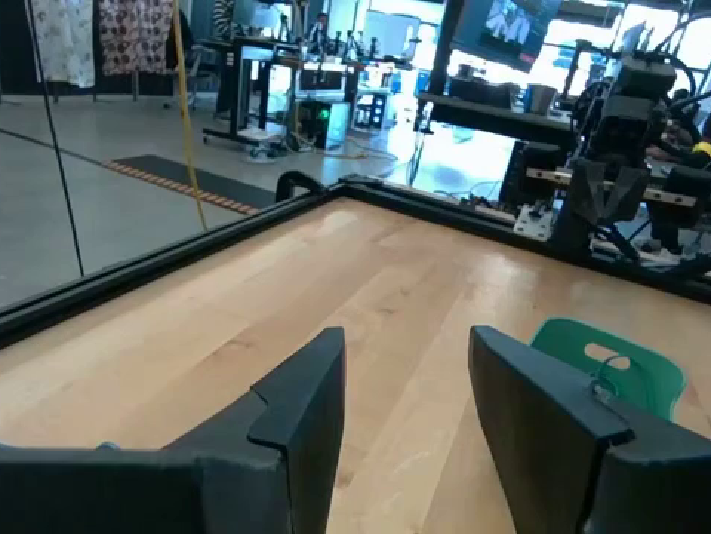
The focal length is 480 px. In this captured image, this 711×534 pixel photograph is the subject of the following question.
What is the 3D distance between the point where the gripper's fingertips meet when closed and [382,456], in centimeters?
20.5

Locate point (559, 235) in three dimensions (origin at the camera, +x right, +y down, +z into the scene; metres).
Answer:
(0.295, -0.046, 0.691)

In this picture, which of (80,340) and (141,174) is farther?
(141,174)

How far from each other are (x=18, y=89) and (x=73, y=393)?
5001mm

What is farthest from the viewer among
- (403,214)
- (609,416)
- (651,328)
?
(403,214)

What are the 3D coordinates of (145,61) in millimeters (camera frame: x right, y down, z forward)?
(-2025, -1981, 4646)

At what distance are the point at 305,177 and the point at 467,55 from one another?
2.576 ft

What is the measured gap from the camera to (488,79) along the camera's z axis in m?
1.39

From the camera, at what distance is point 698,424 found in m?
0.38

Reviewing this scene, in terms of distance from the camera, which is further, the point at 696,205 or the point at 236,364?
the point at 696,205

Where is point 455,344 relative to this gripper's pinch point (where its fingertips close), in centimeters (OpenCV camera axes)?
(7.7, 4.9, 31.5)

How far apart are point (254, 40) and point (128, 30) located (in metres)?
1.37

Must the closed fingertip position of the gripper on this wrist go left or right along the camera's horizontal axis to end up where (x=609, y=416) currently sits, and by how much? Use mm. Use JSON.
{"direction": "right", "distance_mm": 24}

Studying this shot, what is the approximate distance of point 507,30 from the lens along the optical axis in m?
1.32

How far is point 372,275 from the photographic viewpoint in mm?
528

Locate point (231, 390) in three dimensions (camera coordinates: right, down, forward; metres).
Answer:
(-0.083, 0.083, 0.321)

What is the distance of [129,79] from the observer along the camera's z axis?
15.352ft

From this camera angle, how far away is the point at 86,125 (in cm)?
405.7

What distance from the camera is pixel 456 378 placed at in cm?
37.7

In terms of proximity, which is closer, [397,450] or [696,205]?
[397,450]

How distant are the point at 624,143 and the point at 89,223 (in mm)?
2519

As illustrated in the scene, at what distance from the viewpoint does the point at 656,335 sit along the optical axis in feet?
1.69

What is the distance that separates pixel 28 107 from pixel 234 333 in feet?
16.48

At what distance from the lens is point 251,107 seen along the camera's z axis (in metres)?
4.45

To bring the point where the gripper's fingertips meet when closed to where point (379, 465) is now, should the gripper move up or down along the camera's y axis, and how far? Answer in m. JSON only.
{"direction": "down", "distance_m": 0.098}

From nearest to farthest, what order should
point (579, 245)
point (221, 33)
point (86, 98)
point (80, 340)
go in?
point (80, 340)
point (579, 245)
point (221, 33)
point (86, 98)

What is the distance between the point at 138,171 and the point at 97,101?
2277 mm
